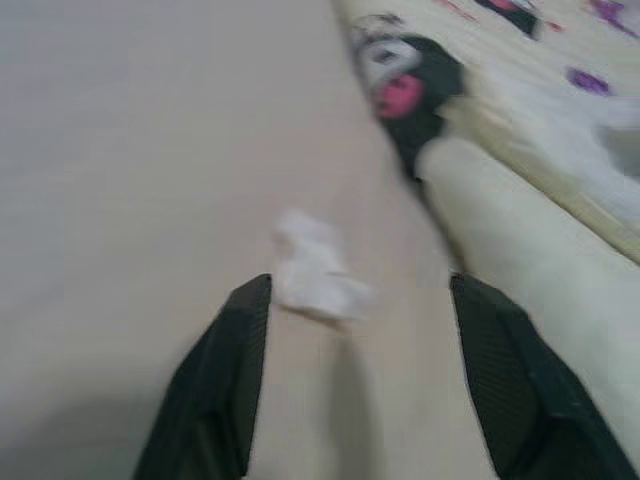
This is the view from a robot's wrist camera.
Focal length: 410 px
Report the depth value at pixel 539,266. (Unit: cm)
19.0 centimeters

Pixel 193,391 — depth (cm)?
6.8 centimeters

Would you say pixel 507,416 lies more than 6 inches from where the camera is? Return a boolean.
false

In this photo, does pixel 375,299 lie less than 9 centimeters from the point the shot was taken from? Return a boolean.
false

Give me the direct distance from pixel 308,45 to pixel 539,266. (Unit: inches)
12.0 inches

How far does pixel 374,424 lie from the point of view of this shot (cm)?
14.5 centimeters

